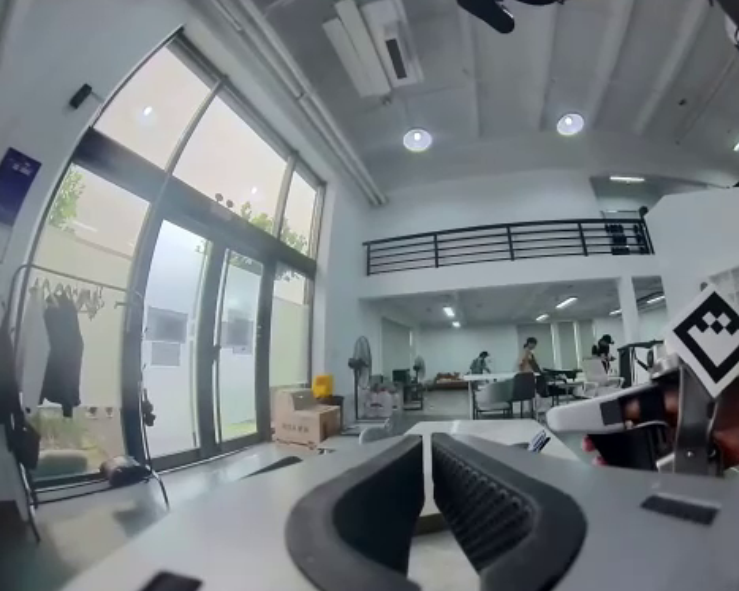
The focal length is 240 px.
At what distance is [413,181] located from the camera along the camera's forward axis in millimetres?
4945

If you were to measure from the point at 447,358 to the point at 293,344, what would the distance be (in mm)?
4046

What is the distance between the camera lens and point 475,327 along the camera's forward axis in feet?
18.861

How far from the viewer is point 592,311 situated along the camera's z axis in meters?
4.406

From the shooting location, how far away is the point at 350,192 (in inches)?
194.28

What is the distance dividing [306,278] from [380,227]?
2202mm

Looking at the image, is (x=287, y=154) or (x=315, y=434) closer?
(x=315, y=434)

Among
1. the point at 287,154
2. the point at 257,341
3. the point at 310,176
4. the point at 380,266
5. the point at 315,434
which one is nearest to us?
the point at 315,434

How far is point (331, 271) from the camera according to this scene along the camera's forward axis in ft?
13.478

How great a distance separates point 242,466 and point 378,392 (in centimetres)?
268.9

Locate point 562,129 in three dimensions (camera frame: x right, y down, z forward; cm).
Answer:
(317.2, -303.3, 283.8)

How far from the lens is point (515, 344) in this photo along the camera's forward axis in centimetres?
520.1

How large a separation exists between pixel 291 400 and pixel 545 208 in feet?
17.410

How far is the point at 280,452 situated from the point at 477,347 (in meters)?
5.021

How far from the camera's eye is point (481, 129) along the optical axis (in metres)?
4.164

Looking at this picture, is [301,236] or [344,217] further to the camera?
[344,217]

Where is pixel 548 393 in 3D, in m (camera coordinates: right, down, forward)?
(2.503, 1.402, 2.596)

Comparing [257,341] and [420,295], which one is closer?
[257,341]

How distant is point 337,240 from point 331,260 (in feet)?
1.566

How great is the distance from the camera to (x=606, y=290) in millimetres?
3604

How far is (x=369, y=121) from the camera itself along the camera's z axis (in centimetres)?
429.9

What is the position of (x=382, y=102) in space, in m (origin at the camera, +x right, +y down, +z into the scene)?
(0.091, -3.659, 3.881)

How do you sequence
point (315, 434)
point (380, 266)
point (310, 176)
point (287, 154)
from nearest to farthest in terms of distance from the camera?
point (315, 434) < point (287, 154) < point (310, 176) < point (380, 266)
